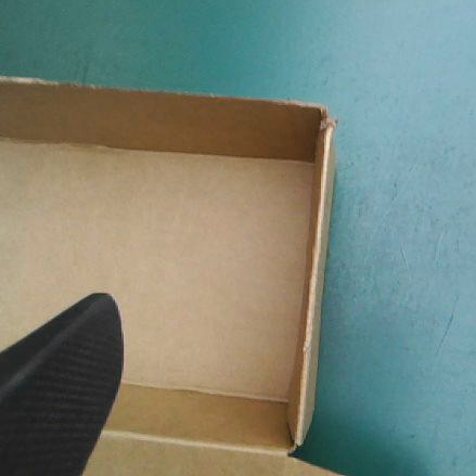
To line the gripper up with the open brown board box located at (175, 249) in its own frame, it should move 10 cm to the left and 11 cm down.
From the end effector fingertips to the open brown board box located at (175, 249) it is 30 cm.
